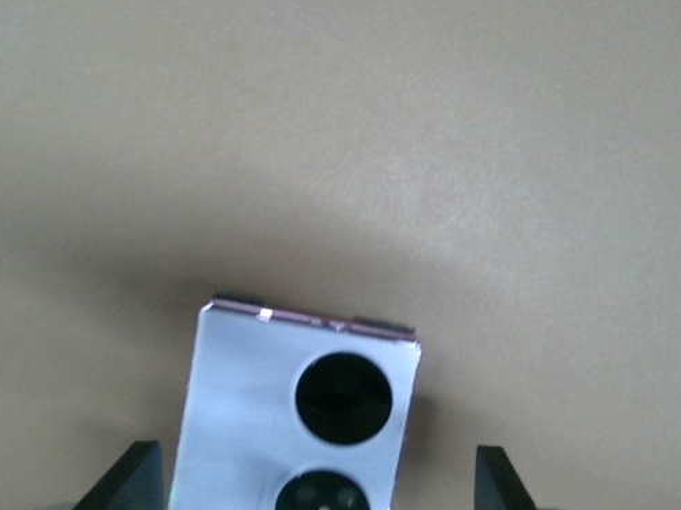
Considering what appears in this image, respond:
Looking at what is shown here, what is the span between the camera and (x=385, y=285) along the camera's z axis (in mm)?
190

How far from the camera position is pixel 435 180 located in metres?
0.188

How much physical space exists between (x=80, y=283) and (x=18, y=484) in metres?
0.077

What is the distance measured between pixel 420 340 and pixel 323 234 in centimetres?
5.1

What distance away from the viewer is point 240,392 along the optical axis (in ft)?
0.549

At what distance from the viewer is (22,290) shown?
0.627 ft

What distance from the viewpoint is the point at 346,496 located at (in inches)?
6.56

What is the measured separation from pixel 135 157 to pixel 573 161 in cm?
15.5

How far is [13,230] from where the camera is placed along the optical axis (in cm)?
19.0

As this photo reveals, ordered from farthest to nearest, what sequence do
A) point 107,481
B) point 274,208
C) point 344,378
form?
point 274,208
point 344,378
point 107,481

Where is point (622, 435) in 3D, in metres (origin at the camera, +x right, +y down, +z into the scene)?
(0.105, 0.067, 0.192)

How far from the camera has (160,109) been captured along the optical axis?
0.188 m

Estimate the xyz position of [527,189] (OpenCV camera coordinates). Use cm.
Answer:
(6.7, -2.4, 18.8)

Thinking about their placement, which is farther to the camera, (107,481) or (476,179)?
(476,179)

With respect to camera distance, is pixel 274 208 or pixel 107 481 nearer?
pixel 107 481

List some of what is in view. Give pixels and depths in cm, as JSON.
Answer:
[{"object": "lilac flip phone", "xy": [293, 451], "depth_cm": 16.7}]

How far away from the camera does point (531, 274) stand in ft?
0.622
